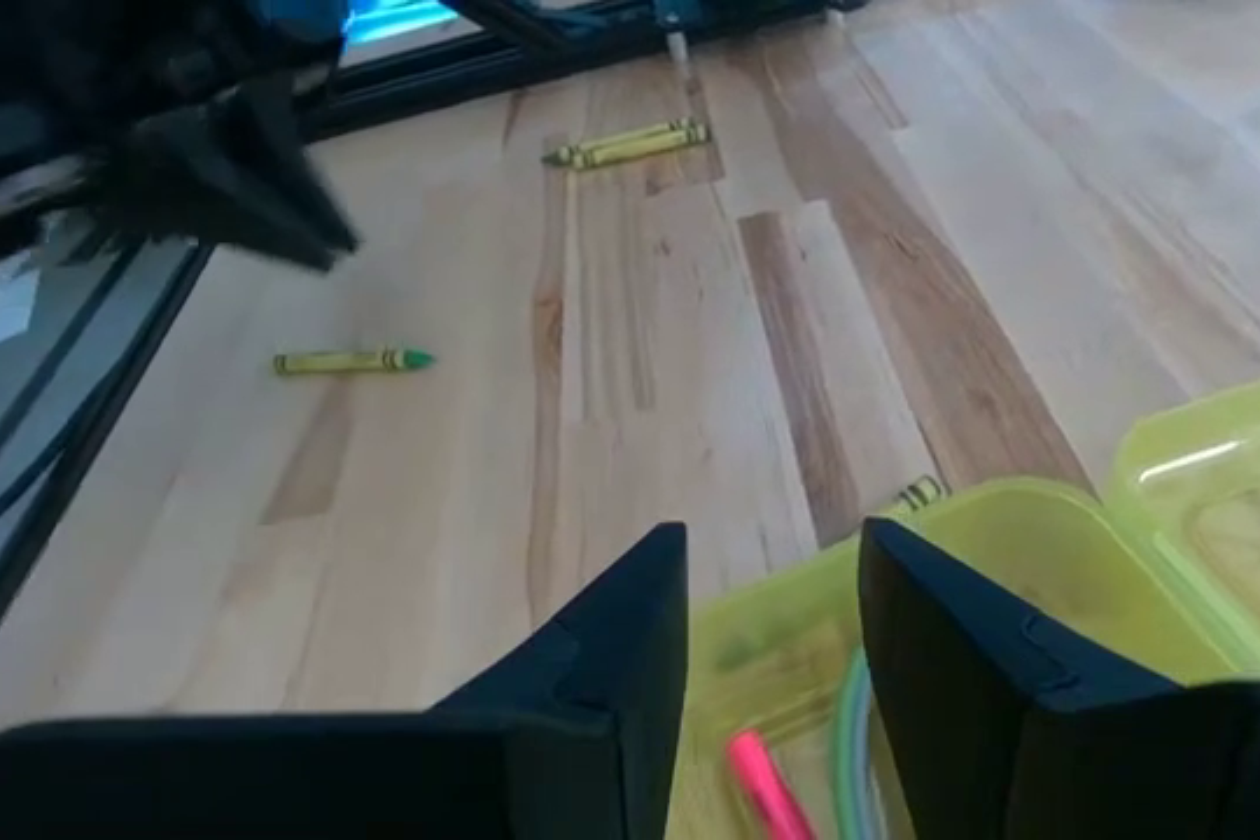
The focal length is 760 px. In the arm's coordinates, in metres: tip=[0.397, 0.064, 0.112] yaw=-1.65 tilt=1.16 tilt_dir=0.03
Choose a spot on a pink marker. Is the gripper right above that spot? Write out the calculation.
Pink marker: at (768, 792)
Where the gripper would land: (849, 806)
Gap right in the image ≈ -0.019 m
Gap up in the image ≈ 0.003 m
Image right, in the arm's axes = (cos(yaw), sin(yaw)) = (cos(-1.65), sin(-1.65)) = (-0.079, -0.997)
Image up, in the arm's axes = (-sin(yaw), cos(yaw)) = (0.997, -0.079)
Move = gap right × image right + gap up × image up = -0.019 × (-0.079, -0.997) + 0.003 × (0.997, -0.079) = (0.004, 0.019) m
Goal = tip + move = (0.397, 0.064) + (0.004, 0.019) = (0.401, 0.083) m
Distance to move = √(0.004² + 0.019²) = 0.019 m
Lined up (within 0.02 m)? 0.019 < 0.02, so yes
